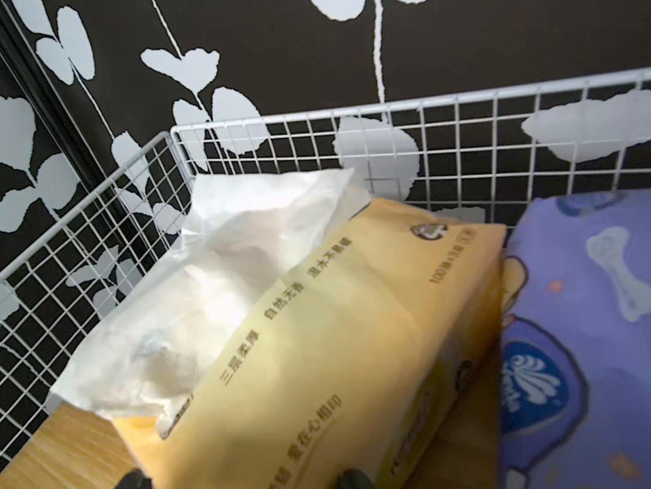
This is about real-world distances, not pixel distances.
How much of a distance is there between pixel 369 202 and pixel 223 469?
0.104m

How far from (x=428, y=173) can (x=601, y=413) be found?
1.045 feet

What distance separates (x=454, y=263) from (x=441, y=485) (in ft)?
0.204

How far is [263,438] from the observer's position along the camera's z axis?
0.091m

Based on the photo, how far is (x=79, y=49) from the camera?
467 millimetres

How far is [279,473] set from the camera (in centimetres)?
8.8

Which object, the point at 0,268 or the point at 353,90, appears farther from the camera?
the point at 0,268

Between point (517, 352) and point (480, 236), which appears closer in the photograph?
point (517, 352)

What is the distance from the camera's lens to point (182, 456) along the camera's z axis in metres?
0.089

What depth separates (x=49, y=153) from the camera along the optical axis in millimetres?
566

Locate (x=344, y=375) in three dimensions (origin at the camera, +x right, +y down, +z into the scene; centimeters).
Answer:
(0.4, 3.1, 10.3)

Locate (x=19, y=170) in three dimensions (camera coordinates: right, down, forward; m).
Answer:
(-0.473, -0.108, 0.527)

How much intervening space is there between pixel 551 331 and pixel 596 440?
0.094 feet

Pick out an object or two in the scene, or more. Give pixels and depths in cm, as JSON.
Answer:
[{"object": "pale yellow pack", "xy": [321, 353], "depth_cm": 10.5}]

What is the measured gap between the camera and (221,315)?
4.94 inches

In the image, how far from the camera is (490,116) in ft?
1.138

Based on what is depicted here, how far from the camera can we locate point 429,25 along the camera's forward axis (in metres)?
0.319

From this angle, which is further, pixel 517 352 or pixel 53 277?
pixel 53 277
